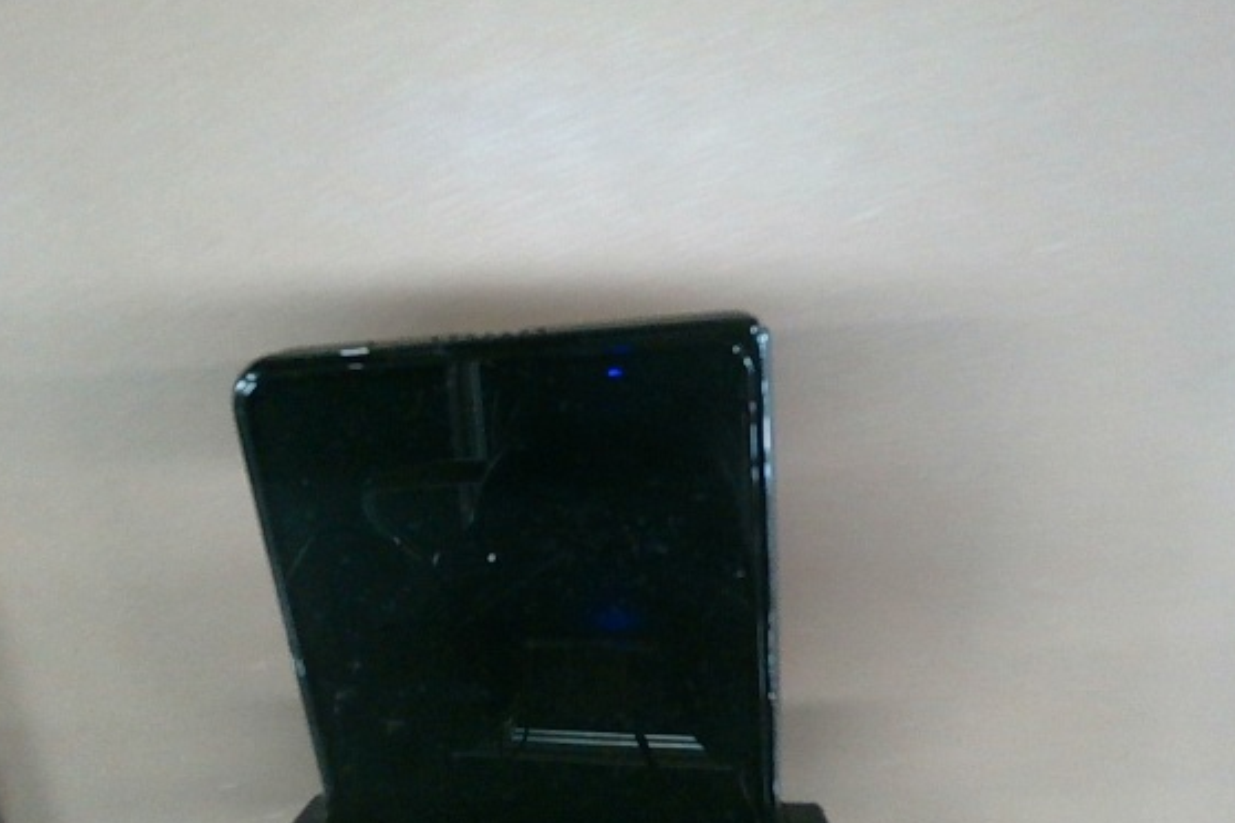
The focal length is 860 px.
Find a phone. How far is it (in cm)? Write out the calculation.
Position in the image: (516, 527)
Endpoints: (302, 690), (773, 678)
Span in pixels = √((773 - 302)² + (690 - 678)²) = 471 px
Physical span ≈ 6.9 cm
Depth = focal length · physical span / span in pixels = 860 · 6.9 / 471 = 12.6 cm
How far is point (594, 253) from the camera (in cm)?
15.6
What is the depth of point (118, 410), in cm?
16.2
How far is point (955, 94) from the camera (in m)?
0.149
